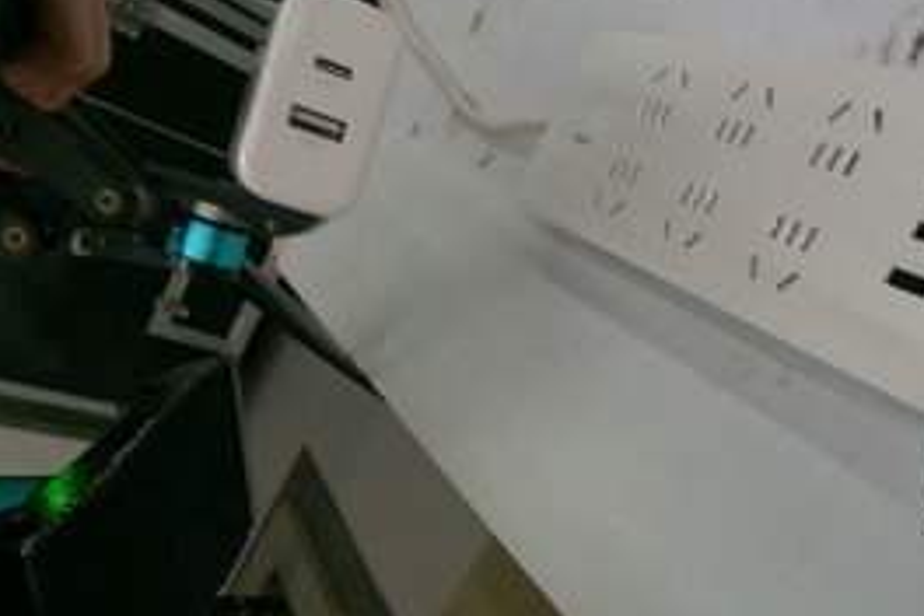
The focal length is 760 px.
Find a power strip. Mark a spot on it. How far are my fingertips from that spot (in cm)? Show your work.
Where the fingertips would meet: pixel (570, 383), depth ≈ 11.2 cm
Power strip: pixel (894, 208), depth ≈ 21.2 cm
Forward = object depth - fingertip depth = 21.2 - 11.2 = 10.0 cm
Right of the fingertips ≈ 9.9 cm
Down from the fingertips ≈ -4.3 cm
Total distance = √(forward² + right² + down²) = √(10.0² + 9.9² + (-4.3)²) = 14.7 cm
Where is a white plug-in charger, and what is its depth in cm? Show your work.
Pixel: (327, 71)
Opposite edges: (252, 80), (379, 120)
Size in the image = √((379 - 252)² + (120 - 80)²) = 133 px
Real size ≈ 2.9 cm
Depth = focal length × real size / size in the image = 760 × 2.9 / 133 = 16.6 cm
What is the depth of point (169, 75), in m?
1.821
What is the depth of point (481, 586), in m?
0.496
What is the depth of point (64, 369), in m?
2.090
